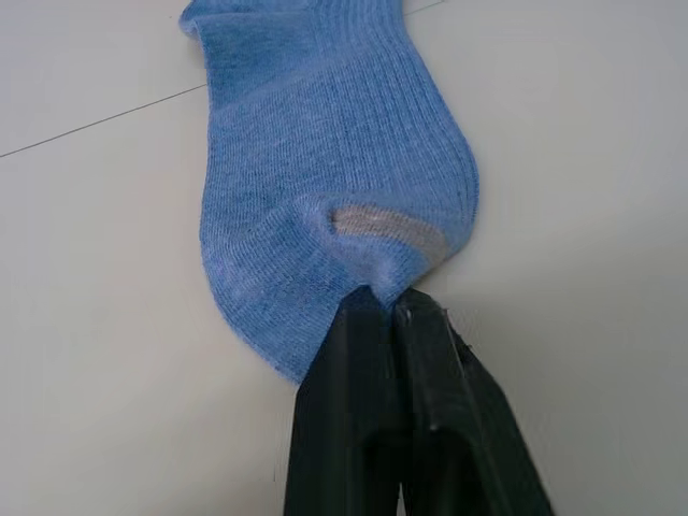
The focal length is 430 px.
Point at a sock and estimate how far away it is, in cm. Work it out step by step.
Position in the image: (342, 174)
Opposite edges: (204, 194), (475, 170)
Size in the image = √((475 − 204)² + (194 − 170)²) = 272 px
Actual size ≈ 7.9 cm
Depth = focal length × actual size ÷ size in the image = 430 × 7.9 ÷ 272 = 12.5 cm
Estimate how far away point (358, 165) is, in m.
0.120
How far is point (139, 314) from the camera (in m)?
0.112
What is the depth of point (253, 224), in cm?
11.5
